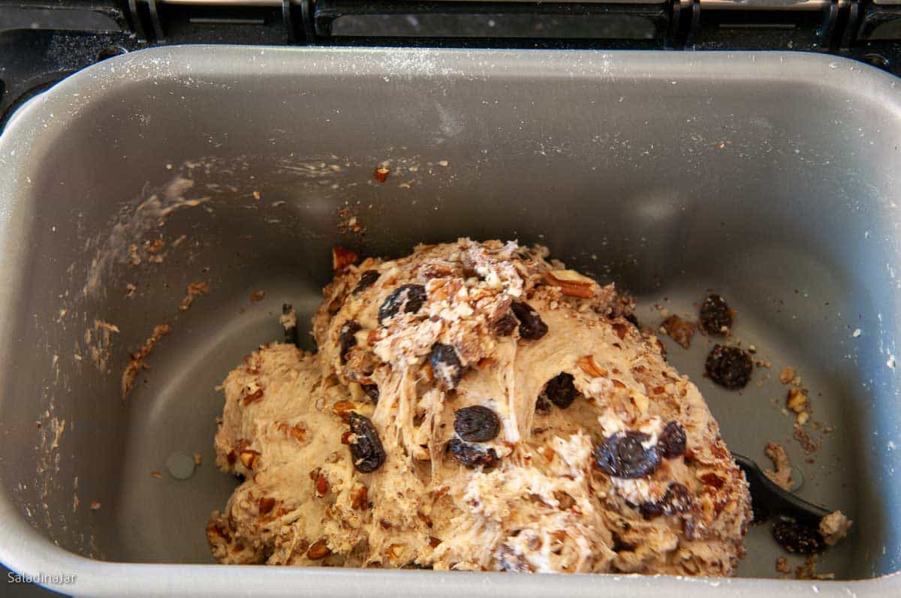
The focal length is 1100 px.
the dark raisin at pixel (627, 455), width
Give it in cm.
My estimate is 1.1 cm.
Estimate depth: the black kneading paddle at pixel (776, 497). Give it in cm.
27.8 cm or so.
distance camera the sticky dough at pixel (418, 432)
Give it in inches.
Around 10.1 in.
